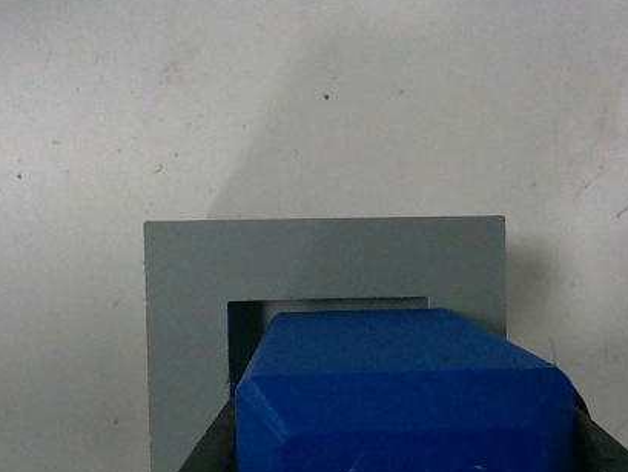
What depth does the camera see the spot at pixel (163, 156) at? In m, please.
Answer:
0.230
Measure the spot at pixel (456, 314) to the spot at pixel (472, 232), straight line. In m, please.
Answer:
0.021
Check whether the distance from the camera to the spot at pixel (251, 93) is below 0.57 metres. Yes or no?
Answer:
Yes
